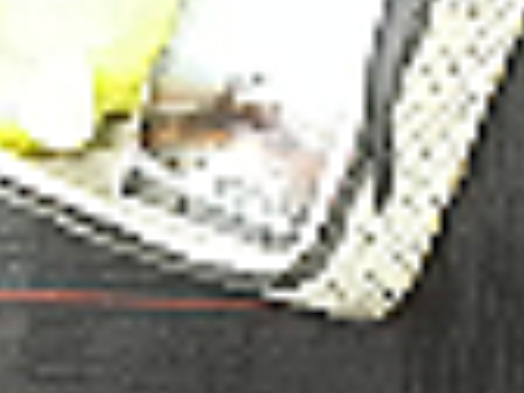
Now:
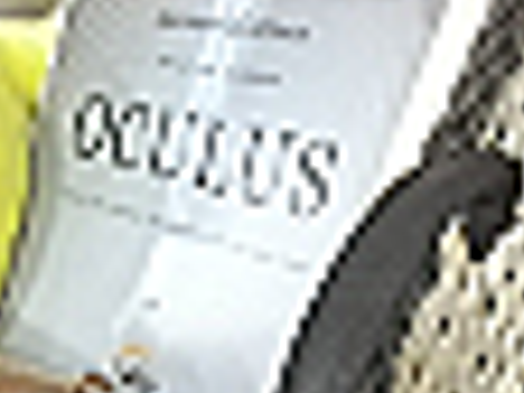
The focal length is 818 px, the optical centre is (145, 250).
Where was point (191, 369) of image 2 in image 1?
[299, 65]
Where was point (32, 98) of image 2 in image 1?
out of view
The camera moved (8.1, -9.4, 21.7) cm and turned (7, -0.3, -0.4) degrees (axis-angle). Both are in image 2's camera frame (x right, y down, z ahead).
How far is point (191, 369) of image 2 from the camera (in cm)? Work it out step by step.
Match in image 1: (299, 65)
Lens distortion: small
Without the rotation = (299, 65) rotated by (-7, 0.3, 0.4) degrees = (301, 169)
Shift in y = 169 - 369 = -200 px
Pixels from centre = 169 - 250 = -81 px
Depth = (focal length * move down - pixels from centre * move ahead) / shift = (818 * (-9.4) - (-81) * 21.7) / (-200) = (-7689.2 - (-1757.7)) / (-200) = -5931.5 / (-200) = 29.7 cm
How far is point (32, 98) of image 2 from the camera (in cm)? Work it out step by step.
Match in image 1: out of view, so can't triangulate
Depth: about 36.1 cm
